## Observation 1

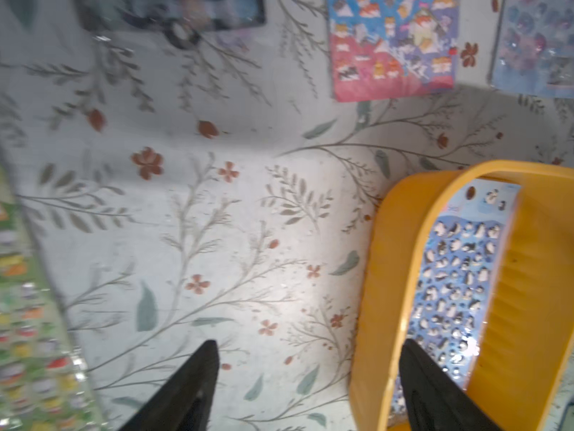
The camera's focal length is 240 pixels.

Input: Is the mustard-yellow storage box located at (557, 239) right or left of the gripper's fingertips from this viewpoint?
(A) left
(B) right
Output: (B) right
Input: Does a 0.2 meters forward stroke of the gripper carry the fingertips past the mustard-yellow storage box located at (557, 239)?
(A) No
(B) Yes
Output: (B) Yes
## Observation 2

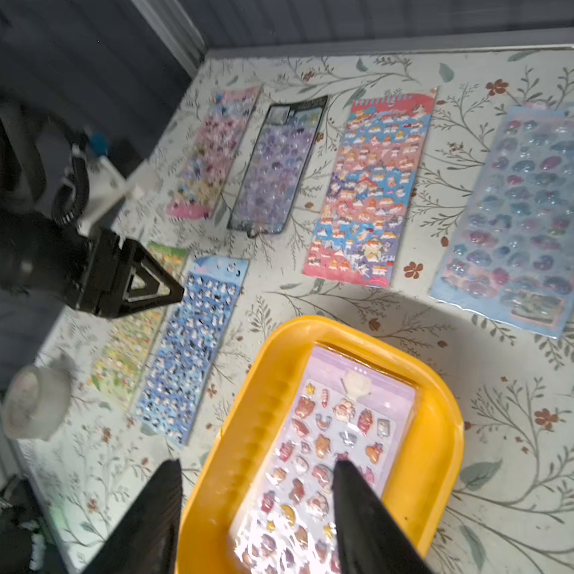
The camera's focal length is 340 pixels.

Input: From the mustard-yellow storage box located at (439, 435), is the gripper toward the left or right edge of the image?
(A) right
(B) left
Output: (B) left
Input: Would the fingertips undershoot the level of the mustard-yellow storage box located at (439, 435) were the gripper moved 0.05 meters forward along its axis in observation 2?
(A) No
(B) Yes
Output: (B) Yes
